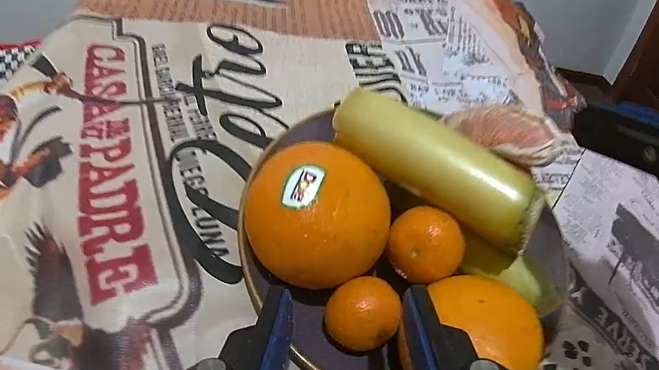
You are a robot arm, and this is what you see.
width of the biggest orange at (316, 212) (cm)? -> 6.2
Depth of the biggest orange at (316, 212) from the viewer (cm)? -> 14.5
